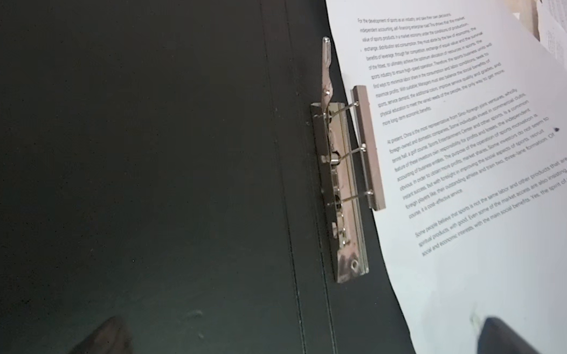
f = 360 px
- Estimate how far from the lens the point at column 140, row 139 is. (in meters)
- 0.158 meters.
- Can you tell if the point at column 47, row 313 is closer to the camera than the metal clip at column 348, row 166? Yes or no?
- Yes.
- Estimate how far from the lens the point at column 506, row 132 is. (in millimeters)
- 325 millimeters.
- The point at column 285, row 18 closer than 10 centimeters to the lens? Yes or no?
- No.
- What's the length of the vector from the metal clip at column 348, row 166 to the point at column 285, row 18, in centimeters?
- 9.2 centimeters.
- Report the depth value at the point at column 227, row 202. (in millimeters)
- 179 millimeters.
